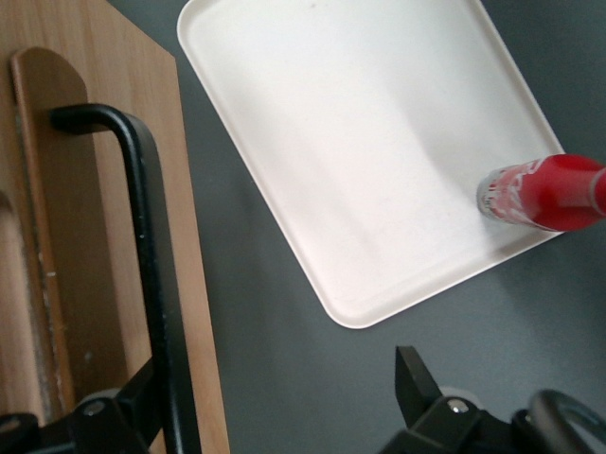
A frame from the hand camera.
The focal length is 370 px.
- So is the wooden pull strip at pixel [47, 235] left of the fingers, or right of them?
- Left.
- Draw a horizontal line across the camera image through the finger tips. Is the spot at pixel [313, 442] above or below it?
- Below.
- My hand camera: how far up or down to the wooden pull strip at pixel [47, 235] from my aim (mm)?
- 54 millimeters up.
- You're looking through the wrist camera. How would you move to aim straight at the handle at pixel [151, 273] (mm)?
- 41 millimeters left and 42 millimeters up.
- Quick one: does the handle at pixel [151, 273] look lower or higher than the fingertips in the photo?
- Higher.
